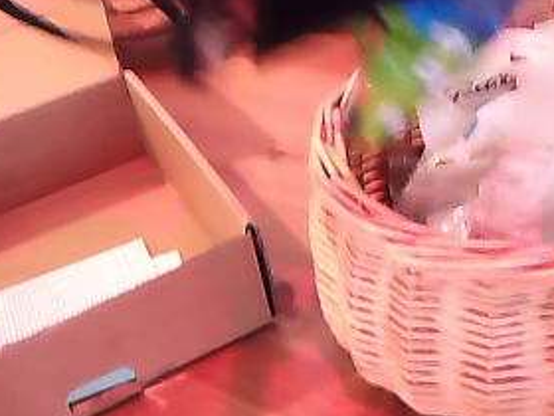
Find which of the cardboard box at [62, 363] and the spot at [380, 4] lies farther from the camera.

the cardboard box at [62, 363]

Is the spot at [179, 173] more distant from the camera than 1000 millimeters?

no

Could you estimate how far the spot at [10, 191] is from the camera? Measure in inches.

23.0 inches

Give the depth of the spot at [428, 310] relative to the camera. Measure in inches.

13.4 inches

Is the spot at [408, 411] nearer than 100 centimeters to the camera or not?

yes

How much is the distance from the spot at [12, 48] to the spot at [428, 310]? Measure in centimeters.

42.7 centimeters

